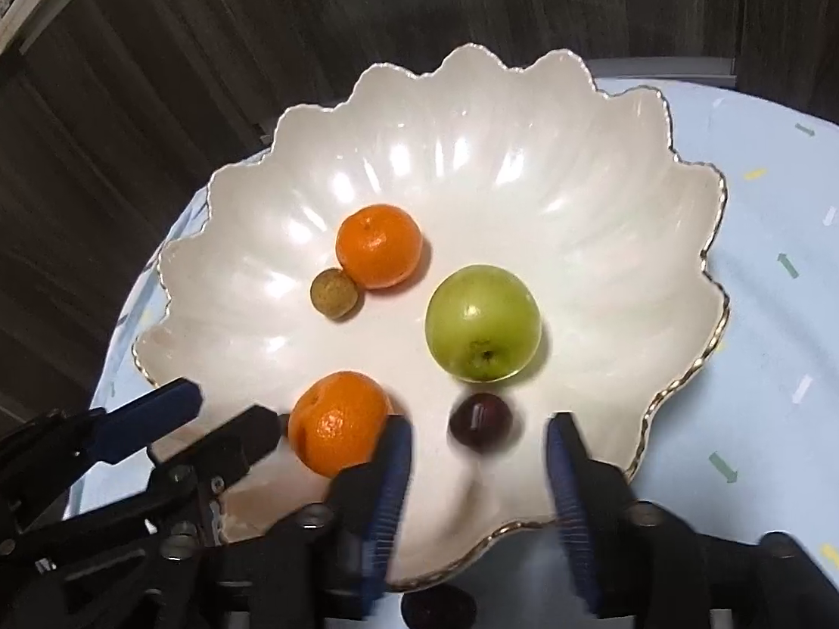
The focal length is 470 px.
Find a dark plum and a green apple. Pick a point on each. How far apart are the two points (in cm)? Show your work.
Dark plum: at (480, 421), depth ≈ 17.4 cm
Green apple: at (483, 322), depth ≈ 17.9 cm
Offset across the image ≈ 3.8 cm
Depth offset = 17.9 − 17.4 = 0.5 cm
Distance = √(offset across the image² + depth offset²) = √(3.8² + 0.5²) = 3.8 cm
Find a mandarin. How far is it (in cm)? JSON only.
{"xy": [378, 246], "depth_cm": 22.9}
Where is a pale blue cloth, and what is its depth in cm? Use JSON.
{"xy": [812, 314], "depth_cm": 18.5}
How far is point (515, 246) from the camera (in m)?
0.249
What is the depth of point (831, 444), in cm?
15.2
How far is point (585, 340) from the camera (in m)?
0.204
